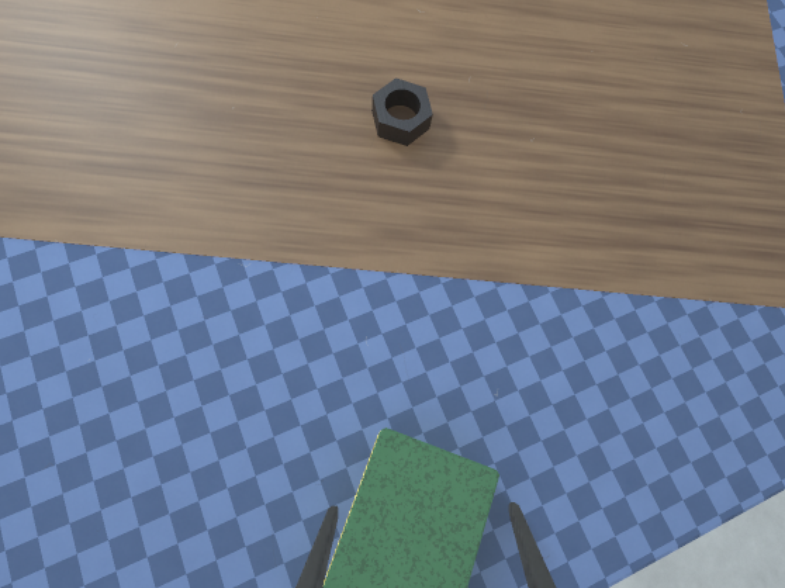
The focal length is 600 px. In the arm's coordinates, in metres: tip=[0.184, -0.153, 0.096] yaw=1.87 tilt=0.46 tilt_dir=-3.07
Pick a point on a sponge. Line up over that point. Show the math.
Sponge: at (414, 518)
Where the gripper would land: (392, 490)
Error right in the picture ≈ 0.009 m
Error up in the picture ≈ -0.011 m
Picture right, in the arm's axes = (cos(yaw), sin(yaw)) = (cos(1.87), sin(1.87)) = (-0.295, 0.956)
Picture up, in the arm's axes = (-sin(yaw), cos(yaw)) = (-0.956, -0.295)
Move = error right × picture right + error up × picture up = 0.009 × (-0.295, 0.956) + (-0.011) × (-0.956, -0.295) = (0.008, 0.012) m
Goal = tip + move = (0.184, -0.153) + (0.008, 0.012) = (0.192, -0.141) m
Length of the move = √(0.008² + 0.012²) = 0.014 m
Lined up before moving (within 0.02 m)? 0.014 < 0.02, so yes
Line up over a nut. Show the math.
Nut: at (405, 99)
Where the gripper would land: (392, 490)
Error right in the picture ≈ 0.010 m
Error up in the picture ≈ 0.219 m
Picture right, in the arm's axes = (cos(yaw), sin(yaw)) = (cos(1.87), sin(1.87)) = (-0.295, 0.956)
Picture up, in the arm's axes = (-sin(yaw), cos(yaw)) = (-0.956, -0.295)
Move = error right × picture right + error up × picture up = 0.010 × (-0.295, 0.956) + 0.219 × (-0.956, -0.295) = (-0.212, -0.055) m
Goal = tip + move = (0.184, -0.153) + (-0.212, -0.055) = (-0.028, -0.208) m
Length of the move = √((-0.212)² + (-0.055)²) = 0.219 m
Lined up before moving (within 0.02 m)? 0.219 ≥ 0.02, so no
